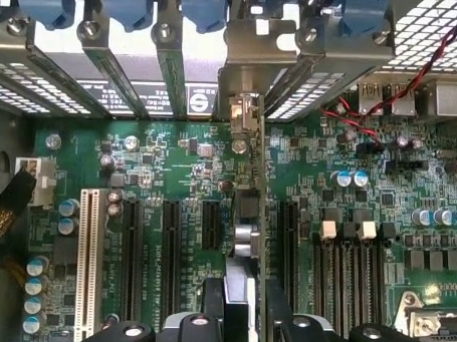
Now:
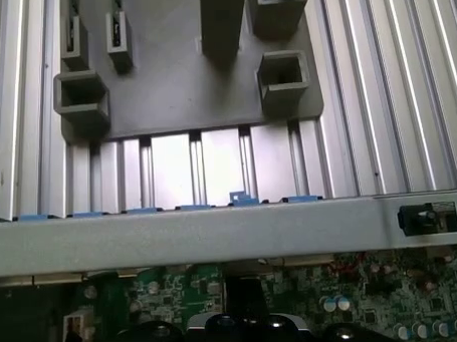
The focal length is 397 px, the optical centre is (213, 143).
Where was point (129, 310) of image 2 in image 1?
[99, 164]
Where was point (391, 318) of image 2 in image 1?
[411, 202]
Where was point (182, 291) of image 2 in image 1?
[166, 150]
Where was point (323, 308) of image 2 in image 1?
[336, 182]
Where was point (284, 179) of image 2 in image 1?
hidden
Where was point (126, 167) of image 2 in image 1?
hidden
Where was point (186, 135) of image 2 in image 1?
out of view
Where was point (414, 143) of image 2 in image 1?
out of view
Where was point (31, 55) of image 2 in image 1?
out of view
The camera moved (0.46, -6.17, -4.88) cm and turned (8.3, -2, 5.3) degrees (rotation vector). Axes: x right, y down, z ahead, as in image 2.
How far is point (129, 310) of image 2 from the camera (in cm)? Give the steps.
Match in image 1: (99, 164)
Lens distortion: small
Without the rotation = (99, 164) rotated by (-8.3, 2, -5.3) degrees = (117, 232)
Disparity in y = 232 - 310 = -78 px
Pixels from centre = 232 - 143 = 89 px
Depth = (focal length * move down - pixels from centre * move ahead) / disparity = (397 * (-6.17) - 89 * (-4.88)) / (-78) = (-2449.49 - (-434.32)) / (-78) = -2015.17 / (-78) = 25.8 cm
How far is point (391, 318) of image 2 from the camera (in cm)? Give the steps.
Match in image 1: (411, 202)
Lens distortion: small
Without the rotation = (411, 202) rotated by (-8.3, 2, -5.3) degrees = (442, 244)
Disparity in y = 244 - 318 = -74 px
Pixels from centre = 244 - 143 = 101 px
Depth = (focal length * move down - pixels from centre * move ahead) / disparity = (397 * (-6.17) - 101 * (-4.88)) / (-74) = (-2449.49 - (-492.88)) / (-74) = -1956.61 / (-74) = 26.4 cm
